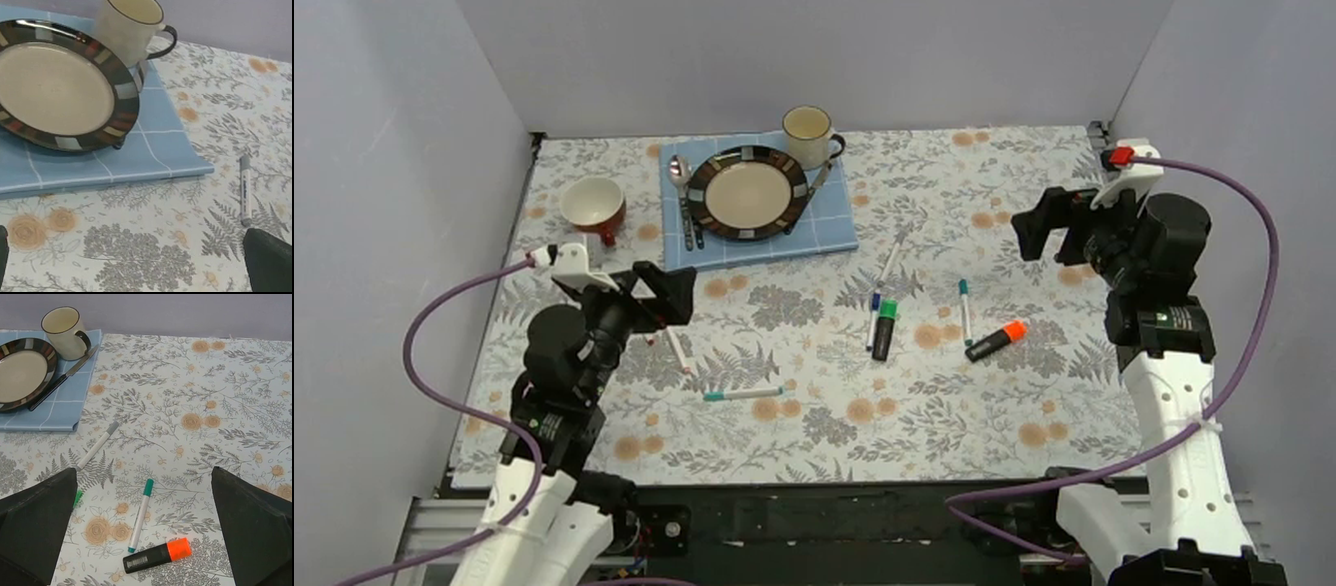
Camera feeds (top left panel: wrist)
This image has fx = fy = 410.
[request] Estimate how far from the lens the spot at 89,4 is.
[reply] It's roughly 65.4 cm from the lens.
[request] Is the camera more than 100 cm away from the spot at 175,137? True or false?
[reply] False.
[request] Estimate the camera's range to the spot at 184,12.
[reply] 71.7 cm, roughly.
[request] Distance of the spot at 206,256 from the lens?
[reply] Approximately 47.0 cm.
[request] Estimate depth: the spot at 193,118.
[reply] Depth: 61.9 cm.
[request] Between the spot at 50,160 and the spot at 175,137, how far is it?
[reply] My estimate is 19.2 cm.
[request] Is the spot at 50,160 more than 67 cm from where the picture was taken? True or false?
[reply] False.
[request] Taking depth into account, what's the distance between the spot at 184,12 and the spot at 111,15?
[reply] About 19.9 cm, straight-line.
